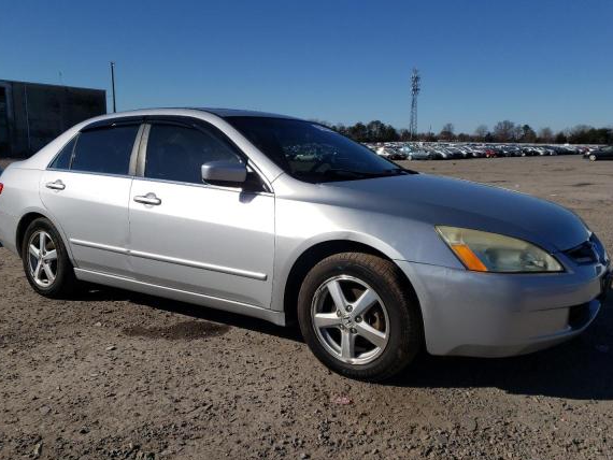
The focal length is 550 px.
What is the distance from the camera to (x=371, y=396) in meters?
2.91

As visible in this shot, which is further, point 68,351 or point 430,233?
point 68,351

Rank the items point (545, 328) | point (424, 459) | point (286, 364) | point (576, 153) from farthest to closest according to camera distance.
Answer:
point (576, 153), point (286, 364), point (545, 328), point (424, 459)

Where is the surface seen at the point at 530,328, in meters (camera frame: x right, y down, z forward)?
(1.12, 0.49, 2.76)

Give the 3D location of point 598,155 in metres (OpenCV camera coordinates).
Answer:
(24.34, -6.23, 46.06)

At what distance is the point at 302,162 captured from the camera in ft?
11.9

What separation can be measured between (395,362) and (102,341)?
1996 millimetres

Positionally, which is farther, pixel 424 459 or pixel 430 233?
pixel 430 233

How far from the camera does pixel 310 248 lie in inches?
125

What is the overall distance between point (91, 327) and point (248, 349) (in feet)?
4.09

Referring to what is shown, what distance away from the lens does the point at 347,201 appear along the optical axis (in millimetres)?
3109

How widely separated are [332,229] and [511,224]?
0.95m

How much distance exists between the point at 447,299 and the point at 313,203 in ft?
3.04

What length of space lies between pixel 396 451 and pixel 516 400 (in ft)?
2.84

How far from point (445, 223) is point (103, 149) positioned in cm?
280

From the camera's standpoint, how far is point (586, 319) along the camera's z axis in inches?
118

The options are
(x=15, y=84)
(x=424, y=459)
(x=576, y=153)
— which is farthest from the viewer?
(x=576, y=153)

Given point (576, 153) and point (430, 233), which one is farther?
point (576, 153)

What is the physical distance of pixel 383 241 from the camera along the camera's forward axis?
9.54ft

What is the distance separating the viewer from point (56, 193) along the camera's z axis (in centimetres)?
436

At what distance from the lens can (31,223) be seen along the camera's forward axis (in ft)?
15.2

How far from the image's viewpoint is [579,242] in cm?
313

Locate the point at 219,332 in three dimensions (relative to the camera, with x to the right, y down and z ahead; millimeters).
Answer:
(-609, 722, 3829)
